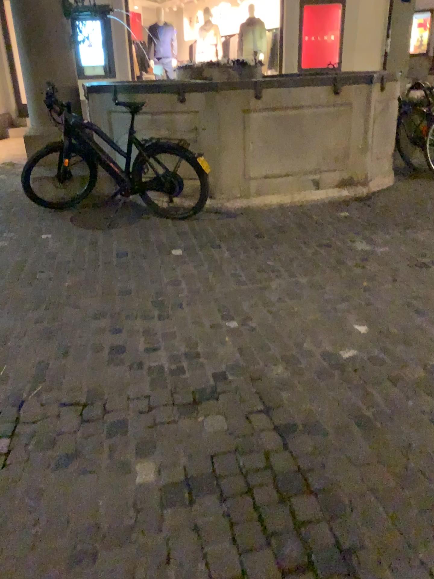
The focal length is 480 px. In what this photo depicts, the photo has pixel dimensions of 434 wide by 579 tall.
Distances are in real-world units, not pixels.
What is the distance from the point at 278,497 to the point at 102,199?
3.75 meters

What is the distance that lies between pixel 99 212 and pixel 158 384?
8.81ft

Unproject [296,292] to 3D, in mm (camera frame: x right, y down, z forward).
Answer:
(500, 54, 2994)

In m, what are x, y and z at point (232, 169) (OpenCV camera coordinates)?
(0.15, -1.01, 4.28)

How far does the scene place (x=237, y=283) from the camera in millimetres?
3119

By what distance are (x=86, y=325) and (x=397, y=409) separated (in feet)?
5.40

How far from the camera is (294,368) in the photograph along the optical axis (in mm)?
2227

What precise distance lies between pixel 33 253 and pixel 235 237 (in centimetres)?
156

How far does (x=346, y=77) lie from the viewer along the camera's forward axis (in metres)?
4.27

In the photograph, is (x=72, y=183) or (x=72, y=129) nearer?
(x=72, y=129)

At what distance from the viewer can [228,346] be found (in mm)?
2430

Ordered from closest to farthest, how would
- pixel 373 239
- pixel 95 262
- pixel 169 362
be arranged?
1. pixel 169 362
2. pixel 95 262
3. pixel 373 239

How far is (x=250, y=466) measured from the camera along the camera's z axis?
1661mm

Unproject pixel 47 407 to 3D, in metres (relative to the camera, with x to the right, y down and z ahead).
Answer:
(-0.71, 0.52, 2.02)

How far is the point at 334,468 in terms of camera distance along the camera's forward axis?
5.40ft

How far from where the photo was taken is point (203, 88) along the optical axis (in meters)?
4.14

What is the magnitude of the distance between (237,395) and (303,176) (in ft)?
9.61

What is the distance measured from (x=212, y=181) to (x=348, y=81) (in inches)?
59.1

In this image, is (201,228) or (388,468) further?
(201,228)

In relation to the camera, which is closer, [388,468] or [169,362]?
[388,468]

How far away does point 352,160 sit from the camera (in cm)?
455

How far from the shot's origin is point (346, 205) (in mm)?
4551

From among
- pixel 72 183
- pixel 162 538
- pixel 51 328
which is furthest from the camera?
pixel 72 183
